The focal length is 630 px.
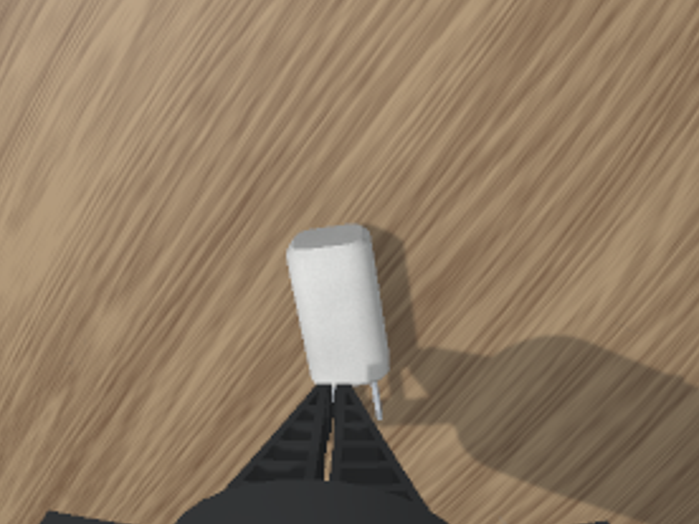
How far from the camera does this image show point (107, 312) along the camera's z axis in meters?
0.209

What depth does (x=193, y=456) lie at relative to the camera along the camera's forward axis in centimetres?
23.0

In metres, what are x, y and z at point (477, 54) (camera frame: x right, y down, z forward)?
(0.038, -0.060, 0.173)

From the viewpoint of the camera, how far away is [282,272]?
7.89 inches

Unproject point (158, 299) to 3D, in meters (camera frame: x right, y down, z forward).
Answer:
(-0.064, 0.014, 0.206)

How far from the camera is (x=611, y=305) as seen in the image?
0.659 feet

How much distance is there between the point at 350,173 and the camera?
18.8cm

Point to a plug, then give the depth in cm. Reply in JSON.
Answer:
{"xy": [340, 307], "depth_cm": 17.9}

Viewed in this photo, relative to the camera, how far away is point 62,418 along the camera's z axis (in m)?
0.229

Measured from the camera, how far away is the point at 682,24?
0.546 feet

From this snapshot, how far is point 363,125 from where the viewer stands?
18.2cm
